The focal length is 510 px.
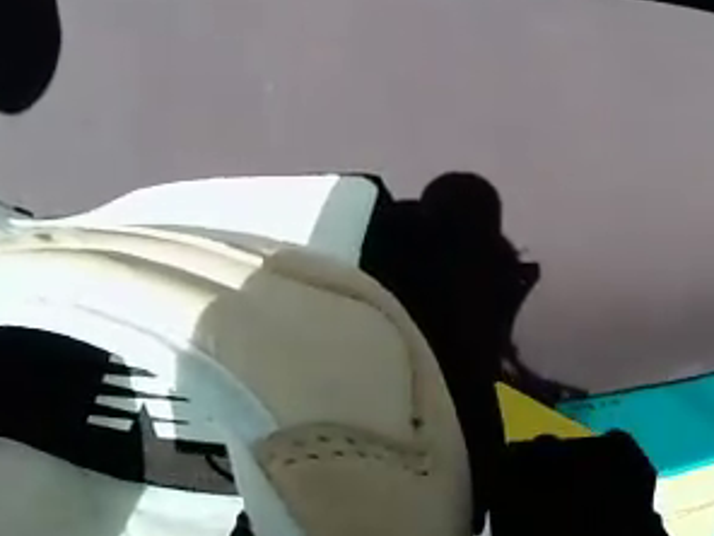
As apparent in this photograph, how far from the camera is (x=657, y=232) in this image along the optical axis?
1.329ft

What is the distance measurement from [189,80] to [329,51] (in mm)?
118

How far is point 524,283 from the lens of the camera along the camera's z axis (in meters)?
0.42

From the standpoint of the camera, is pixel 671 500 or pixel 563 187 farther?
pixel 671 500

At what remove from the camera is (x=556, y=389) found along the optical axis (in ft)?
1.48

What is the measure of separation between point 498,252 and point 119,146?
33.8cm

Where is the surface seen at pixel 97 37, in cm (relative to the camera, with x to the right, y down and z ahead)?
(-23.7, -18.7, 37.2)

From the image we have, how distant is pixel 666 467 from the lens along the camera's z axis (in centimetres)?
32.6

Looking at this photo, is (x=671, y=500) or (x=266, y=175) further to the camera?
(x=671, y=500)

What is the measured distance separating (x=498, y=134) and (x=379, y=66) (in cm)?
11.0

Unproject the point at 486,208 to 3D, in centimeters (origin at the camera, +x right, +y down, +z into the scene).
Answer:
(10.5, -4.8, 40.3)

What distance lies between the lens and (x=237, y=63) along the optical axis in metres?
0.38

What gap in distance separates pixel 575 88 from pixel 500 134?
77 mm

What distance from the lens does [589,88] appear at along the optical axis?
1.217ft

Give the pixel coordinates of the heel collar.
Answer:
[309,418]

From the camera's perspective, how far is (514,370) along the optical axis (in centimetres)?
44.5

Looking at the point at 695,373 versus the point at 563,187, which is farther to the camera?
the point at 695,373

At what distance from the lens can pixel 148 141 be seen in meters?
0.40
